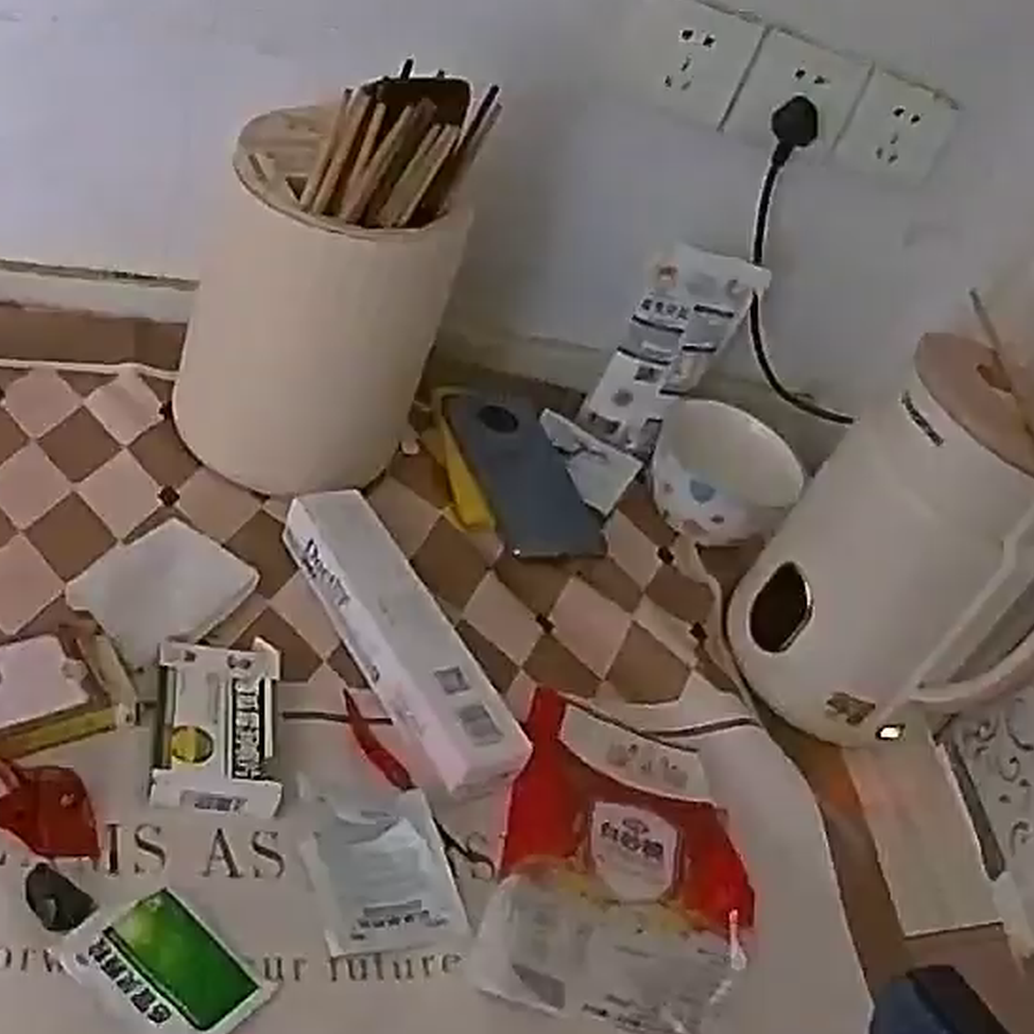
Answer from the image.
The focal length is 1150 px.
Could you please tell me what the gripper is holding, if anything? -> The gripper doesn't appear to be holding anything.
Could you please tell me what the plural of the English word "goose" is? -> Geese
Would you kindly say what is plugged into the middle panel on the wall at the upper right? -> A black power plug
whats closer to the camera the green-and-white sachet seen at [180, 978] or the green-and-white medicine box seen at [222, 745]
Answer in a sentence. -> Pretty sure it's the green-and-white sachet.
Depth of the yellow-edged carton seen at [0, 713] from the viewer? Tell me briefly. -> Depth: 42.8 cm.
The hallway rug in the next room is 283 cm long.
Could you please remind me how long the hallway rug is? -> The hallway rug is 283 cm long.
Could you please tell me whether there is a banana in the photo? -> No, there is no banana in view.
